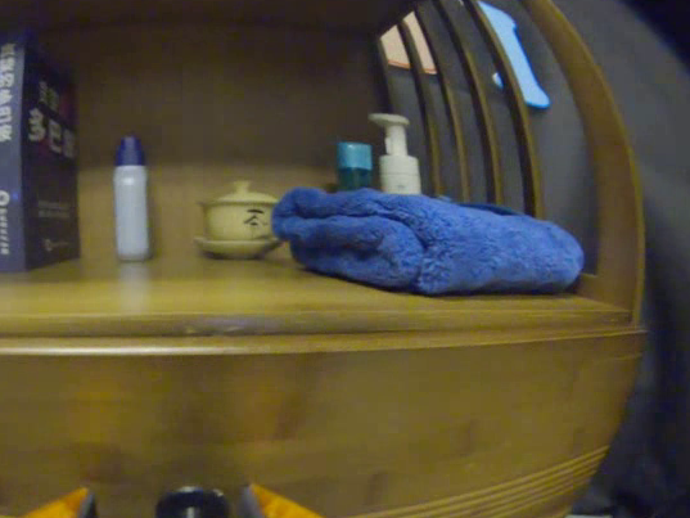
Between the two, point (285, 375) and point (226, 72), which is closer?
point (285, 375)

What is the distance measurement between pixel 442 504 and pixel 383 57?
580 mm

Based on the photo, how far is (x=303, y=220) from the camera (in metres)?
0.288

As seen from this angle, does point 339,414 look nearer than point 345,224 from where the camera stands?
Yes

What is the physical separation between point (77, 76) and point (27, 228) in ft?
0.928

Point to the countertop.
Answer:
(162, 307)

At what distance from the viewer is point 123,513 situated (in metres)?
0.115

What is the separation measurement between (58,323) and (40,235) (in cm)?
26.2

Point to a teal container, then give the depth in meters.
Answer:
(353,166), 0.466 meters

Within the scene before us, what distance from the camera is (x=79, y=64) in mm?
411

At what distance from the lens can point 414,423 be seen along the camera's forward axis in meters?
0.162

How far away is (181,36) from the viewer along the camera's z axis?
466 mm

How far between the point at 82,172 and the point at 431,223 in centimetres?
41.3

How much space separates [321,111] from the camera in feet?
1.807

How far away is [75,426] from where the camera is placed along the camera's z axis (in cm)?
11.0

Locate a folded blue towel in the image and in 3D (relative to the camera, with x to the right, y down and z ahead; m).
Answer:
[432,241], at (0.046, -0.012, 0.217)

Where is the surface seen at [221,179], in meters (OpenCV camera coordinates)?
(-0.144, -0.115, 0.499)

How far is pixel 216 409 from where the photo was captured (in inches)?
5.10

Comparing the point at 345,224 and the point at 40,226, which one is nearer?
the point at 345,224

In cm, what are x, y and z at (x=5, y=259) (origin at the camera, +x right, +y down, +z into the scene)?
(-27.0, -1.2, 26.3)

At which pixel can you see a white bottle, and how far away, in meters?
(131, 198), 0.364 meters

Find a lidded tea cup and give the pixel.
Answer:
(238, 217)
